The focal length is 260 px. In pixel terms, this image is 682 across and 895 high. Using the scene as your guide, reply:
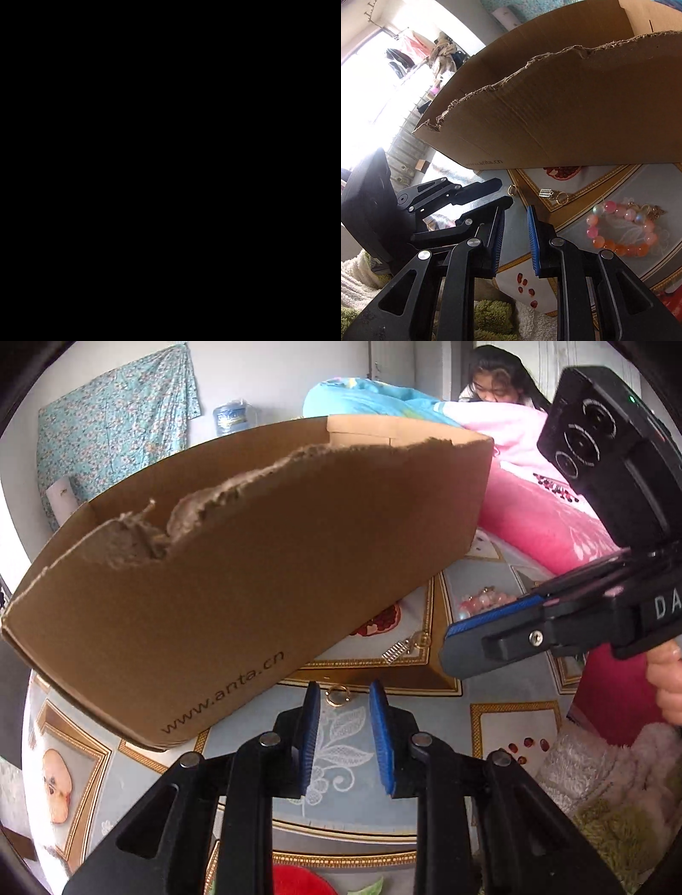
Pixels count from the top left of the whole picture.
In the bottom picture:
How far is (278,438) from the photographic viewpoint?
0.238 m

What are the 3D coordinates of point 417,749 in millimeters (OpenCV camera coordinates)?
(24, 37, 73)

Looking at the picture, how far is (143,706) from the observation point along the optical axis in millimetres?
85

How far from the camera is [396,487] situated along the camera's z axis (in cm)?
10.7

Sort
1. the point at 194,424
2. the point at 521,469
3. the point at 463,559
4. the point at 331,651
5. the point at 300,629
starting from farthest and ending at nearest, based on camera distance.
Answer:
1. the point at 194,424
2. the point at 521,469
3. the point at 463,559
4. the point at 331,651
5. the point at 300,629

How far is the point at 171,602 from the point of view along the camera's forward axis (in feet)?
0.237

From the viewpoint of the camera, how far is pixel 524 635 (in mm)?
73

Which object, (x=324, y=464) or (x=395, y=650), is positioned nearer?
(x=324, y=464)

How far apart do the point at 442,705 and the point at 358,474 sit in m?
0.119

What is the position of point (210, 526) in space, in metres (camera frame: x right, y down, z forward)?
(-0.039, -0.030, 0.067)

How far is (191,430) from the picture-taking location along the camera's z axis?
127.8cm

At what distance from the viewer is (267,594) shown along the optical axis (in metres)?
0.099

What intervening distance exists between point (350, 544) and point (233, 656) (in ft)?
0.234

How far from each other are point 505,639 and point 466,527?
0.149 meters

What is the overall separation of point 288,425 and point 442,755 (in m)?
0.333

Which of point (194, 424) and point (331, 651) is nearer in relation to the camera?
point (331, 651)

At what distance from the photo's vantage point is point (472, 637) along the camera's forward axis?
8.7 cm
